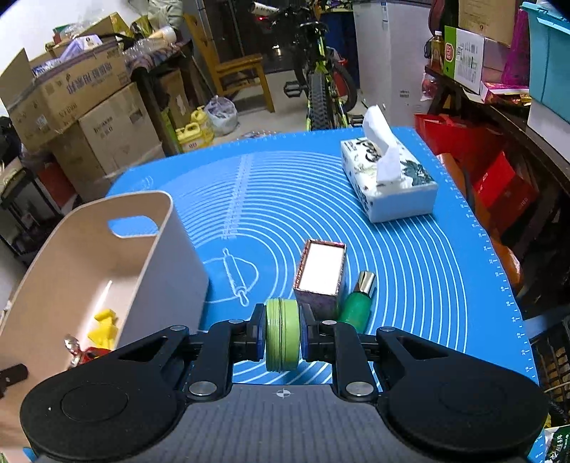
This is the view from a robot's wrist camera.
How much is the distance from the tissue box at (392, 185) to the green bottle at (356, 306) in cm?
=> 14.6
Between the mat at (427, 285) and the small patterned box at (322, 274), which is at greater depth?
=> mat
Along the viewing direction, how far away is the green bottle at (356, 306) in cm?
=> 22.5
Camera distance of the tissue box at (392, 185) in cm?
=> 27.8
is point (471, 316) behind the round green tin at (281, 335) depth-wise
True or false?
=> true
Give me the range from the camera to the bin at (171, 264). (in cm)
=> 20.3
